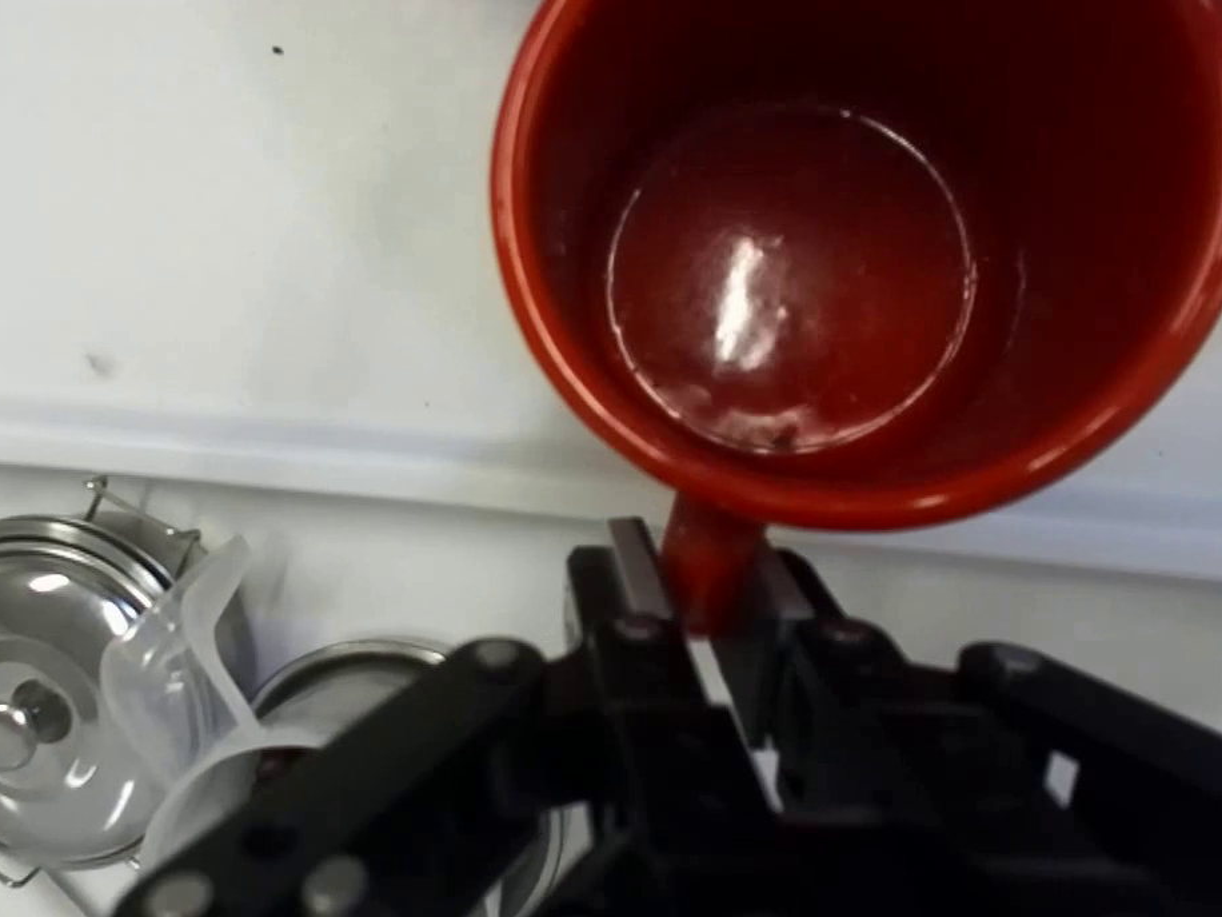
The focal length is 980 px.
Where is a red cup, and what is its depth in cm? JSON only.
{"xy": [791, 280], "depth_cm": 17.3}
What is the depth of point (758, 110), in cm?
17.1
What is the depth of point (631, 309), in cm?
17.8
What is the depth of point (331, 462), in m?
0.266
